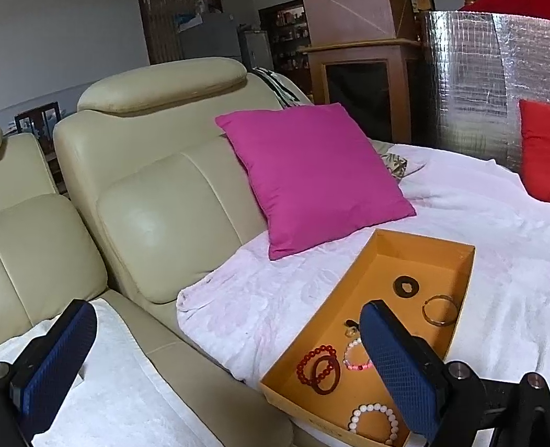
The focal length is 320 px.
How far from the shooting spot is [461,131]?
1137 mm

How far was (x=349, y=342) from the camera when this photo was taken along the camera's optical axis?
445 millimetres

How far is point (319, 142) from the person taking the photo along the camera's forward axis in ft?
2.433

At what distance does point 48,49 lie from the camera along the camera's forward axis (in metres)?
2.806

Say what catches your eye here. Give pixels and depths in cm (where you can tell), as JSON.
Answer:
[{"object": "thin gold bangle", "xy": [439, 310]}, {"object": "black ring", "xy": [407, 285]}, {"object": "white towel", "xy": [122, 428], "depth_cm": 32.2}, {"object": "orange tray", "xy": [463, 276], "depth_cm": 49.8}, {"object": "dark red bead bracelet", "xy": [317, 370]}, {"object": "white bead bracelet", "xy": [374, 417]}]

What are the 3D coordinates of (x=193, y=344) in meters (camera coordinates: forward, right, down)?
(0.568, -0.149, 0.233)

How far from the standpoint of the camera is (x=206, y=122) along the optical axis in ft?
2.715

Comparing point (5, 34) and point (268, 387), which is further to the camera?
point (5, 34)

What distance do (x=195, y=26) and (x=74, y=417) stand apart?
4.936m

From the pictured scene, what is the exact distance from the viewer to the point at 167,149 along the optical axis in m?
0.743

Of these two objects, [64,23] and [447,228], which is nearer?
[447,228]

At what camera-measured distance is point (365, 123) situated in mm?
1208

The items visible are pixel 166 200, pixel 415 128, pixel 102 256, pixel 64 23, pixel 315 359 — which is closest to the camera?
pixel 315 359

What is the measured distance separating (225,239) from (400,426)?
51.0cm

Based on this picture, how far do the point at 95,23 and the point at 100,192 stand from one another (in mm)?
4106

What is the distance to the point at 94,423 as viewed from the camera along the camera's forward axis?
1.042 feet

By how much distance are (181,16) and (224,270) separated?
4.972 meters

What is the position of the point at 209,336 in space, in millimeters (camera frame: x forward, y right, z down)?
(545, -113, 206)
